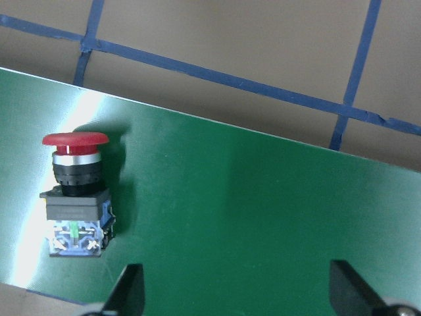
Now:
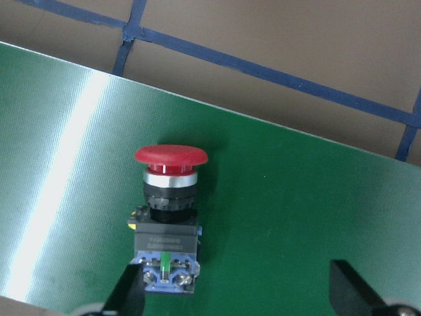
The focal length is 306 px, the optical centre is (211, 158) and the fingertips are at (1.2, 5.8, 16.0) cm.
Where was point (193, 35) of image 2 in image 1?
[143, 44]
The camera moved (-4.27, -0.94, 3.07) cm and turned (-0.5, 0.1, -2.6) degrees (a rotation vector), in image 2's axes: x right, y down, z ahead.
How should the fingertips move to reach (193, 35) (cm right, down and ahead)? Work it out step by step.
Same point in image 1: (143, 44)
Lens distortion: small
Without the rotation = (143, 44) rotated by (0.5, -0.1, 2.6) degrees = (148, 38)
Disparity in x = 148 − 193 = -45 px
Pixels from centre = 148 − 211 = -63 px
Depth = (focal length × move right − pixels from centre × move ahead) ÷ disparity = (306 × (-4.27) − (-63) × 3.07) ÷ (-45) = (-1306.62 − (-193.41)) ÷ (-45) = -1113.21 ÷ (-45) = 24.7 cm
Right of the camera = (x − centre x) × depth ÷ focal length = (193 − 211) × 24.7 ÷ 306 = -1.5 cm
Down from the camera = (y − centre y) × depth ÷ focal length = (35 − 158) × 24.7 ÷ 306 = -9.9 cm
Offset = (right, down, depth) − fingertips = (-1.5, -9.9, 24.7) − (1.2, 5.8, 16.0) = (-2.7, -15.7, 8.7) cm
Would the fingertips close on that exact spot? no
